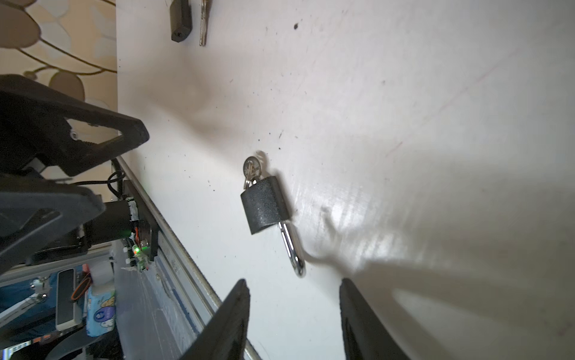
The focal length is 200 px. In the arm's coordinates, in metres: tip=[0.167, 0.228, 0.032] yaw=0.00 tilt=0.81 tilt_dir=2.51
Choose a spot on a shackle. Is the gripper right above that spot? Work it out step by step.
Shackle: at (290, 246)
Going straight down, the gripper lands at: (323, 268)
Offset right in the picture ≈ -0.024 m
Offset up in the picture ≈ 0.006 m
Picture right, in the arm's axes = (cos(yaw), sin(yaw)) = (cos(0.00), sin(0.00)) = (1.000, 0.000)
Picture up, in the arm's axes = (-sin(yaw), cos(yaw)) = (0.000, 1.000)
Move = offset right · picture right + offset up · picture up = -0.024 · (1.000, 0.000) + 0.006 · (0.000, 1.000) = (-0.024, 0.006) m
Target = tip + move = (0.167, 0.228) + (-0.024, 0.006) = (0.143, 0.234) m
Length of the move = √((-0.024)² + 0.006²) = 0.025 m
Lined up (within 0.02 m)? 0.025 ≥ 0.02, so no
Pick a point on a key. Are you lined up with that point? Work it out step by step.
Key: at (250, 165)
Going straight down, the gripper lands at: (323, 268)
Offset right in the picture ≈ -0.059 m
Offset up in the picture ≈ 0.055 m
Picture right, in the arm's axes = (cos(yaw), sin(yaw)) = (cos(0.00), sin(0.00)) = (1.000, 0.000)
Picture up, in the arm's axes = (-sin(yaw), cos(yaw)) = (0.000, 1.000)
Move = offset right · picture right + offset up · picture up = -0.059 · (1.000, 0.000) + 0.055 · (0.000, 1.000) = (-0.059, 0.055) m
Target = tip + move = (0.167, 0.228) + (-0.059, 0.055) = (0.108, 0.283) m
Length of the move = √((-0.059)² + 0.055²) = 0.081 m
Lined up (within 0.02 m)? 0.081 ≥ 0.02, so no
